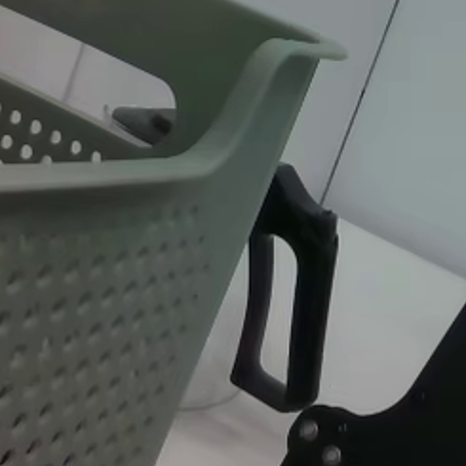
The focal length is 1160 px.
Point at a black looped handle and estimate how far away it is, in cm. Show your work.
Position in the image: (290, 215)
Opposite edges: (271, 406), (302, 184)
Size in the image = √((302 - 271)² + (406 - 184)²) = 224 px
True size ≈ 10.2 cm
Depth = focal length × true size / size in the image = 1160 × 10.2 / 224 = 52.8 cm
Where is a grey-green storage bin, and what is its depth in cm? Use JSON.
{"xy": [19, 267], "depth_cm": 26.2}
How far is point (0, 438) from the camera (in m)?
0.283
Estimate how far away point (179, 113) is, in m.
0.418
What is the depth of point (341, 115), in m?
1.010
